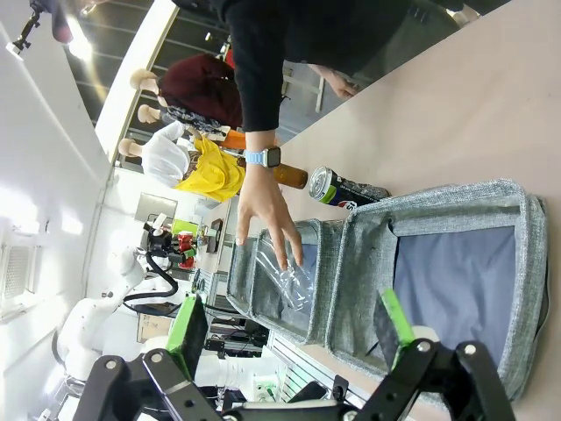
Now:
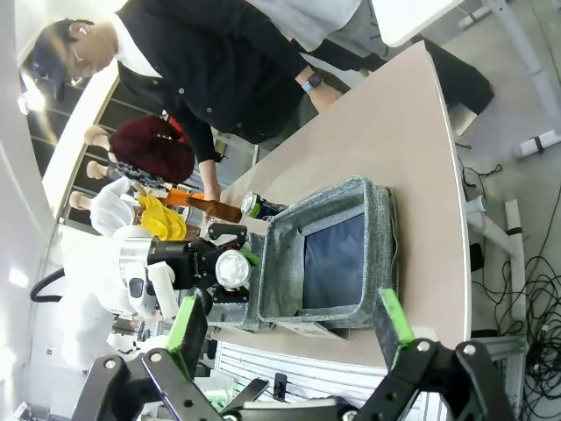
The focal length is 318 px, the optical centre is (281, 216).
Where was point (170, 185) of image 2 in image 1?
[228, 128]
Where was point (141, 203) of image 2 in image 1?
[197, 147]
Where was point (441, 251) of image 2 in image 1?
out of view
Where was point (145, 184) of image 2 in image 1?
[199, 128]
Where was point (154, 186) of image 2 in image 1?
[210, 130]
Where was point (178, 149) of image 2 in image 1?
[234, 90]
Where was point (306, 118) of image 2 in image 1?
[394, 61]
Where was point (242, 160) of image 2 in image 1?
[305, 100]
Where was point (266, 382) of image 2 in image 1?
[323, 388]
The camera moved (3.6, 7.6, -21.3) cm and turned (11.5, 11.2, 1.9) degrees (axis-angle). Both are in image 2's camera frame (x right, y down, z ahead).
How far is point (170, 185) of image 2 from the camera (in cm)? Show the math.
In image 1: (228, 128)
Lens distortion: small
Corrected for the turn = (228, 128) rotated by (-11.5, -11.2, -1.9) degrees = (162, 194)
Disparity in y = 194 − 185 = 9 px, too small to triangulate
Depth ≈ 255.7 cm
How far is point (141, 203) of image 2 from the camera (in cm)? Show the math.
In image 1: (197, 147)
Lens distortion: too large to triangulate
Depth ≈ 268.7 cm
